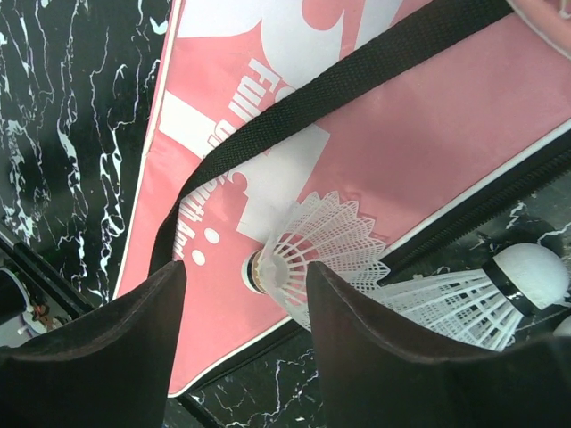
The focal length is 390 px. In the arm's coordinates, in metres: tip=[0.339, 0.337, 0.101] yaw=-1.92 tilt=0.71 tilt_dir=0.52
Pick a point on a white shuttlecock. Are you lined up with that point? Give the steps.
White shuttlecock: pixel (323, 234)
Going straight down, the gripper lands at: (317, 212)
Error right in the image ≈ 0.004 m
Error up in the image ≈ -0.011 m
Image right, in the arm's axes = (cos(yaw), sin(yaw)) = (cos(-1.92), sin(-1.92)) = (-0.342, -0.940)
Image up, in the arm's axes = (-sin(yaw), cos(yaw)) = (0.940, -0.342)
Move = error right · image right + error up · image up = 0.004 · (-0.342, -0.940) + (-0.011) · (0.940, -0.342) = (-0.012, 0.000) m
New position = tip + move = (0.339, 0.337) + (-0.012, 0.000) = (0.327, 0.337) m
Length of the move = √((-0.012)² + 0.000²) = 0.012 m
Lined up (within 0.02 m)? 0.012 < 0.02, so yes
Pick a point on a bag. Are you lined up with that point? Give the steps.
Bag: pixel (442, 134)
Going straight down, the gripper lands at: (317, 212)
Error right in the image ≈ 0.050 m
Error up in the image ≈ 0.046 m
Image right, in the arm's axes = (cos(yaw), sin(yaw)) = (cos(-1.92), sin(-1.92)) = (-0.342, -0.940)
Image up, in the arm's axes = (-sin(yaw), cos(yaw)) = (0.940, -0.342)
Move = error right · image right + error up · image up = 0.050 · (-0.342, -0.940) + 0.046 · (0.940, -0.342) = (0.026, -0.063) m
New position = tip + move = (0.339, 0.337) + (0.026, -0.063) = (0.365, 0.274) m
Length of the move = √(0.026² + (-0.063)²) = 0.068 m
Lined up (within 0.02 m)? 0.068 ≥ 0.02, so no
